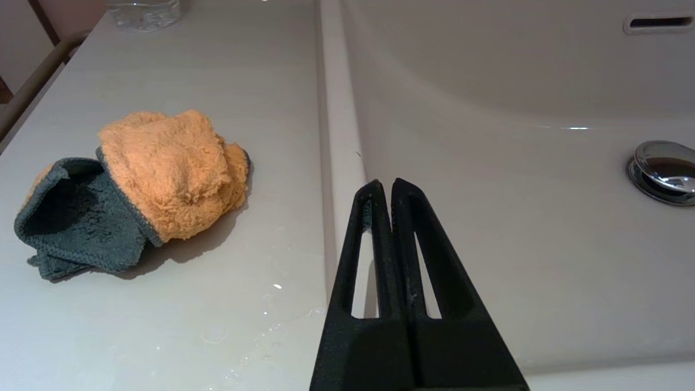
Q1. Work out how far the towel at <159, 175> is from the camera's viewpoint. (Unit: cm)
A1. 19.9 cm

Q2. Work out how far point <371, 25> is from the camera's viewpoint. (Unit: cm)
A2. 36.5 cm

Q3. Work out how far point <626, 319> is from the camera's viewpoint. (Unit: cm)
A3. 25.6 cm

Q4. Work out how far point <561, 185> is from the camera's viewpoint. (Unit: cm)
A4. 34.5 cm

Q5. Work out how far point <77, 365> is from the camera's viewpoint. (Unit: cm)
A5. 18.5 cm

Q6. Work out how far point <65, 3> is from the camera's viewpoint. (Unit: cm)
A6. 46.1 cm

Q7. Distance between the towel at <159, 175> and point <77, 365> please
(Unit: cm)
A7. 9.5 cm

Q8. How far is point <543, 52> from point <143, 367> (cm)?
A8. 40.4 cm

